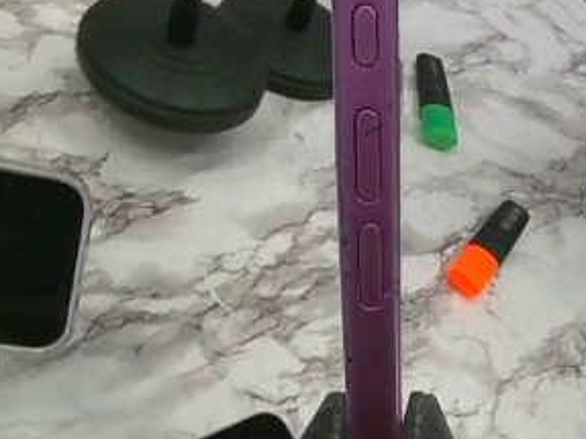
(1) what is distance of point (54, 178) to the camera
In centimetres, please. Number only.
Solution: 32.2
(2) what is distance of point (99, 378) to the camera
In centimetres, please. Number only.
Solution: 40.7
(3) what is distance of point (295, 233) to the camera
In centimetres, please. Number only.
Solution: 51.1
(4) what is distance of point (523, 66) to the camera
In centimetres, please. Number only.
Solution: 74.5
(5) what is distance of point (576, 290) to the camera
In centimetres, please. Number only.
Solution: 56.3
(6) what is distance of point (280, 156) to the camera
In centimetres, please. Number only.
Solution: 55.5
